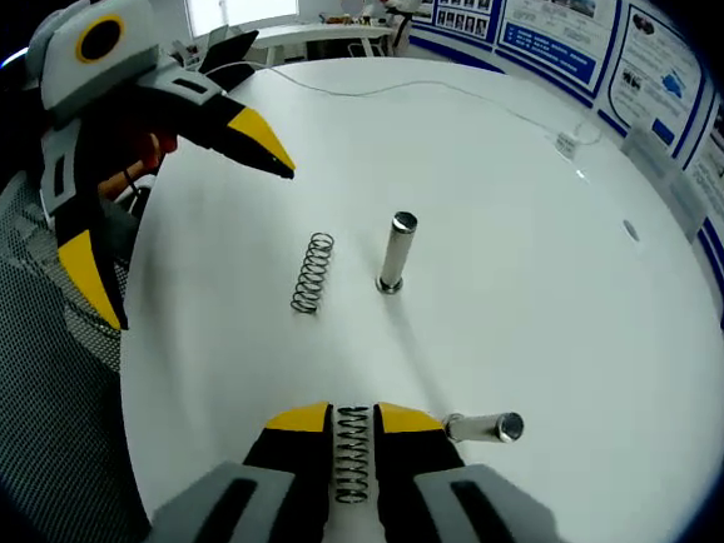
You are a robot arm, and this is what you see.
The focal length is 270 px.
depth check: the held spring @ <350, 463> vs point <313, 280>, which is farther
point <313, 280>
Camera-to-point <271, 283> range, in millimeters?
Approximately 158 millimetres.
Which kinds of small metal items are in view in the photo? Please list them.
Coil springs and cylindrical metal pins
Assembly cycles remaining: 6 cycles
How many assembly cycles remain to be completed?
6 cycles
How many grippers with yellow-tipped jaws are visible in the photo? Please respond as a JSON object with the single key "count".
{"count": 2}
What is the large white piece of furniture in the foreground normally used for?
Supporting objects and work
